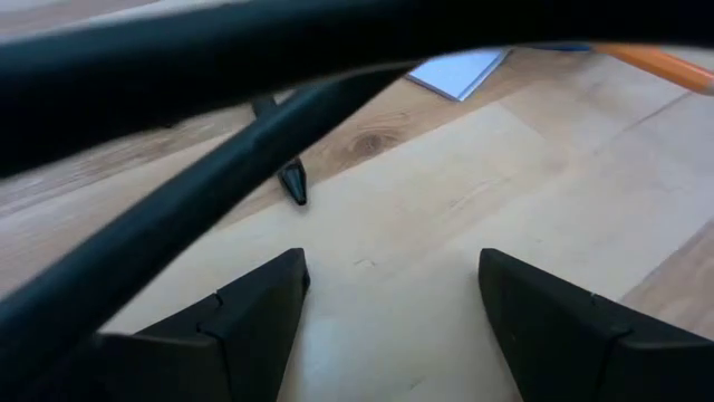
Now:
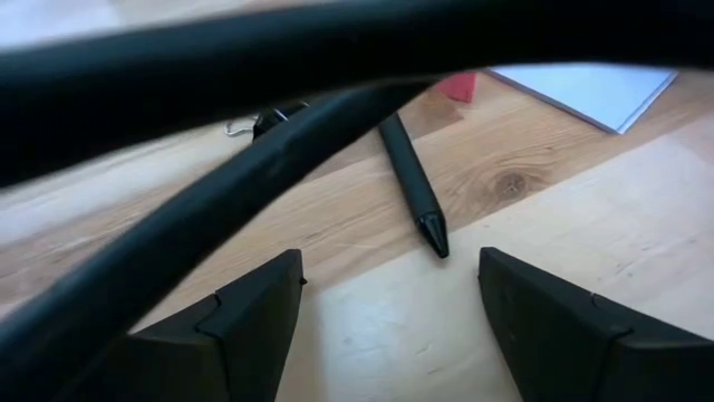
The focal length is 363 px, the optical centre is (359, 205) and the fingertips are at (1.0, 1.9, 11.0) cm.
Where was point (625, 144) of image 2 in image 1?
[463, 109]
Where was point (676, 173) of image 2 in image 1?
[501, 130]
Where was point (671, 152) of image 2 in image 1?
[498, 114]
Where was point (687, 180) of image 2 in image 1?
[510, 135]
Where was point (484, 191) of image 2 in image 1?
[345, 150]
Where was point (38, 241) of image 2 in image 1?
out of view
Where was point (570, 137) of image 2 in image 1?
[420, 105]
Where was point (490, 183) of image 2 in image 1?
[350, 144]
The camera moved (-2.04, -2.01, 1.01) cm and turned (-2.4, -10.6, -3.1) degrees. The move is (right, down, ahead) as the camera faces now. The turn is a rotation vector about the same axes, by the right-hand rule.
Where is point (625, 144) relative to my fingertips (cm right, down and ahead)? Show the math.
In image 1: (463, 109)
Lens distortion: small
With the camera's turn undone = (463, 109) rotated by (2.4, 10.6, 3.1) degrees = (549, 93)
Shift in x = 549 - 625 = -76 px
Pixels from centre = 549 - 359 = 190 px
Depth = (focal length · move right - pixels from centre · move ahead) / shift = (363 · (-2.04) - 190 · 1.01) / (-76) = (-740.52 - 191.9) / (-76) = -932.42 / (-76) = 12.3 cm
Right of the camera = (x - centre x) · depth / focal length = (625 - 359) · 12.3 / 363 = 9.0 cm
Down from the camera = (y - centre y) · depth / focal length = (144 - 205) · 12.3 / 363 = -2.1 cm
From the fingertips = (right, down, depth) - fingertips = (9.0, -2.1, 12.3) - (1.0, 1.9, 11.0) = (8.0, -4.0, 1.3) cm
If I closed now, would that point be between the fingertips? no
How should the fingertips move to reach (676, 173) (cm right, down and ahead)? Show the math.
In image 1: (501, 130)
Lens distortion: small
With the camera's turn undone = (501, 130) rotated by (2.4, 10.6, 3.1) degrees = (592, 116)
Shift in x = 592 - 676 = -84 px
Pixels from centre = 592 - 359 = 233 px
Depth = (focal length · move right - pixels from centre · move ahead) / shift = (363 · (-2.04) - 233 · 1.01) / (-84) = (-740.52 - 235.33) / (-84) = -975.85 / (-84) = 11.6 cm
Right of the camera ≈ 10.3 cm
Down from the camera ≈ -1.0 cm
From the fingertips = (right, down, depth) - fingertips = (10.3, -1.0, 11.6) - (1.0, 1.9, 11.0) = (9.3, -2.9, 0.6) cm
If I closed now, would that point be between the fingertips? no
